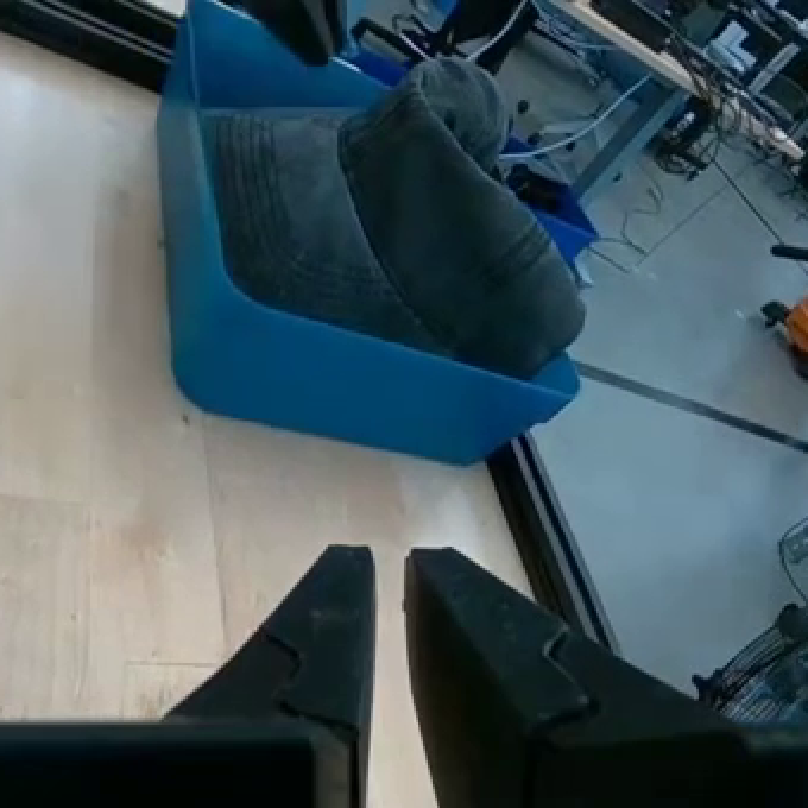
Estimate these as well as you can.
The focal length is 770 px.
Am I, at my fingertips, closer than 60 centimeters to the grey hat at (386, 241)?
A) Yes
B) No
A

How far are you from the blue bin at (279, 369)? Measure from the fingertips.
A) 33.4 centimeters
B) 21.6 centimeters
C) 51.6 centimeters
B

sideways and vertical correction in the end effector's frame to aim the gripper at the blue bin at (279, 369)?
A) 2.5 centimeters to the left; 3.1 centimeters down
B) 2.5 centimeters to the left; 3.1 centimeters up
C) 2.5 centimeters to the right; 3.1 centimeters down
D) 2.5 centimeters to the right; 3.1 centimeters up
A

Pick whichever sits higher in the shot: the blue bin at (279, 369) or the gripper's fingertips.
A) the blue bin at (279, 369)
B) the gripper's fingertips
A

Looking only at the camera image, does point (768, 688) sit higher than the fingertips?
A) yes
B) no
B

